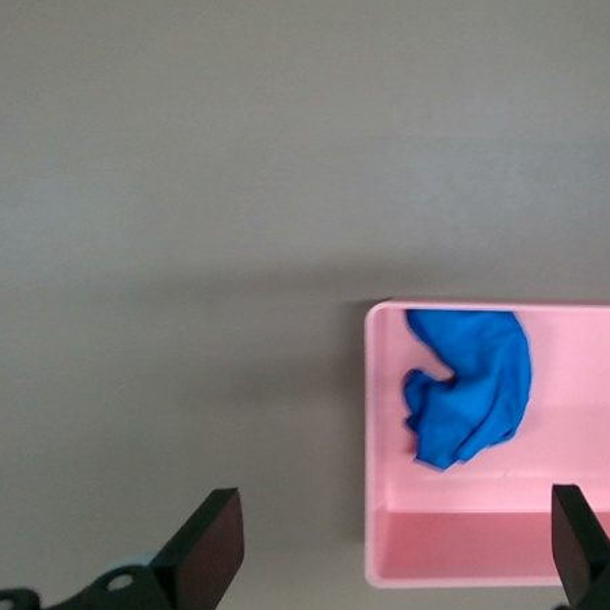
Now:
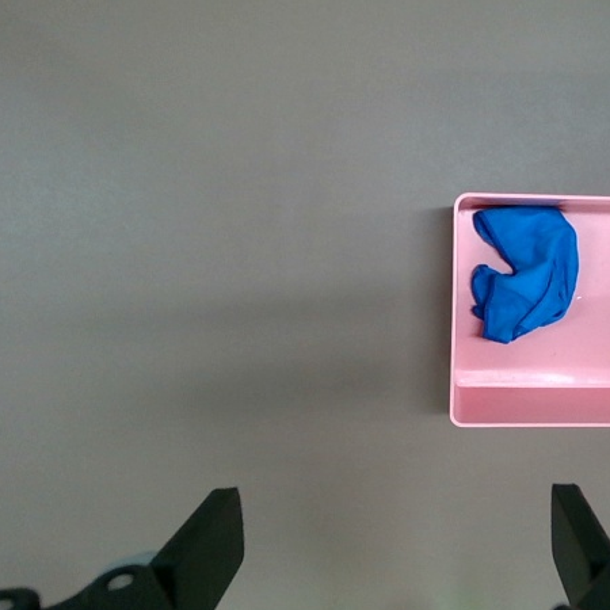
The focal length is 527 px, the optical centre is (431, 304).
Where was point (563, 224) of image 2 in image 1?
[512, 327]
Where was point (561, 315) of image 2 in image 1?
[511, 434]
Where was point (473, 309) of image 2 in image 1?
[406, 421]
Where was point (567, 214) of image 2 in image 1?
[518, 312]
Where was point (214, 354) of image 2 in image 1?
[87, 474]
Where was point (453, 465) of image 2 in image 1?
[384, 602]
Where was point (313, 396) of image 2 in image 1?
hidden
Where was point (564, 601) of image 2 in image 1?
on the gripper
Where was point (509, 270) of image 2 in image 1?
[447, 376]
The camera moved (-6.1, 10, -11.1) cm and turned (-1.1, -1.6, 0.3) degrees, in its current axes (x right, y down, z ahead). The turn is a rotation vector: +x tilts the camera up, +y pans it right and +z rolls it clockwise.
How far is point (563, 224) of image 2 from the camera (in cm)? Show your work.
Same point in image 1: (512, 327)
Lens distortion: small
Without the rotation = (512, 327) rotated by (1.1, 1.6, -0.3) degrees = (527, 316)
Disparity in y = 316 - 224 = 92 px
Pixels from centre = 316 - 304 = 12 px
Depth = (focal length * move down - pixels from centre * move ahead) / disparity = (527 * 10 - 12 * (-11.1)) / 92 = (5270 - (-133.2)) / 92 = 5403.2 / 92 = 58.7 cm
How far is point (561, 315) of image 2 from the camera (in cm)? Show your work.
Same point in image 1: (511, 434)
Lens distortion: small
Without the rotation = (511, 434) rotated by (1.1, 1.6, -0.3) degrees = (526, 423)
Disparity in y = 423 - 315 = 108 px
Pixels from centre = 423 - 304 = 119 px
Depth = (focal length * move down - pixels from centre * move ahead) / disparity = (527 * 10 - 119 * (-11.1)) / 108 = (5270 - (-1320.9)) / 108 = 6590.9 / 108 = 61.0 cm
